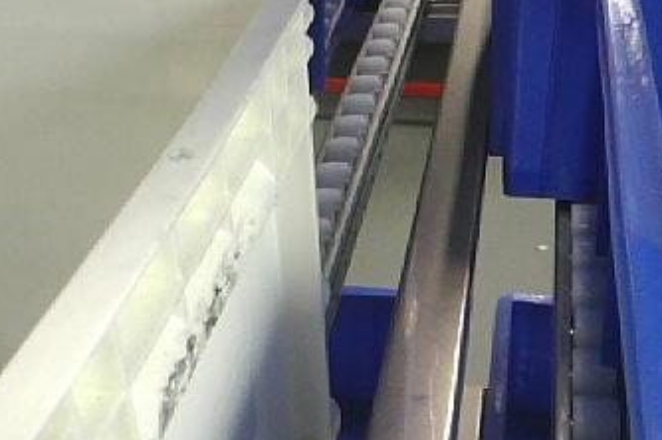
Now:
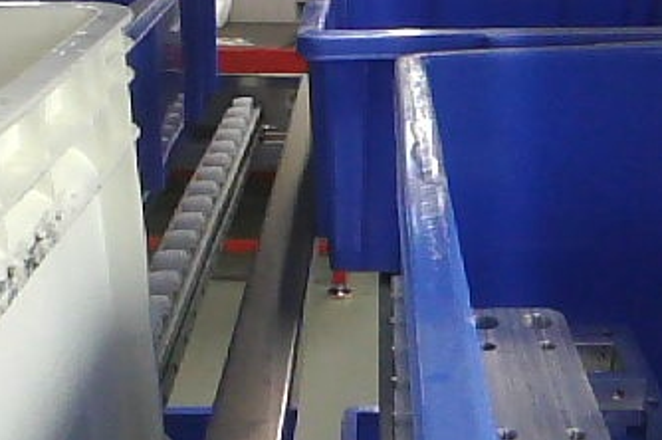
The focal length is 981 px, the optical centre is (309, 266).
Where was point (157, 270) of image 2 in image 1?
[320, 186]
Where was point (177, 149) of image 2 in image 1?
[339, 26]
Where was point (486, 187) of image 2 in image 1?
out of view
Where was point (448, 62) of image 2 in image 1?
out of view
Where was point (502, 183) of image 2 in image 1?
out of view
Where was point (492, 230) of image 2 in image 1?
out of view
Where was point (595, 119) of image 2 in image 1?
out of view
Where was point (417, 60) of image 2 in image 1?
out of view
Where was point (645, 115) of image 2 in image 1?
out of view
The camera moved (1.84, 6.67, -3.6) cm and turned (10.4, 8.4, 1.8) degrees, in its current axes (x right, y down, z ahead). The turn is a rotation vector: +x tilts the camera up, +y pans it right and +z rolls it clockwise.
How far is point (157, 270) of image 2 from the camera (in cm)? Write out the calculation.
Match in image 1: (320, 186)
Lens distortion: small
With the camera's turn undone = (320, 186) rotated by (-10.4, -8.4, -1.8) degrees = (175, 367)
Parallax in y = 367 - 270 = 97 px
Pixels from centre = 367 - 266 = 101 px
Depth = (focal length · move down - pixels from centre · move ahead) / parallax = (981 · 6.67 - 101 · (-3.6)) / 97 = (6543.27 - (-363.6)) / 97 = 6906.87 / 97 = 71.2 cm
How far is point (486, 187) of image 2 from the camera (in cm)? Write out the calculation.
Match in image 1: out of view, so can't triangulate
Estimated depth ≈ 60.0 cm
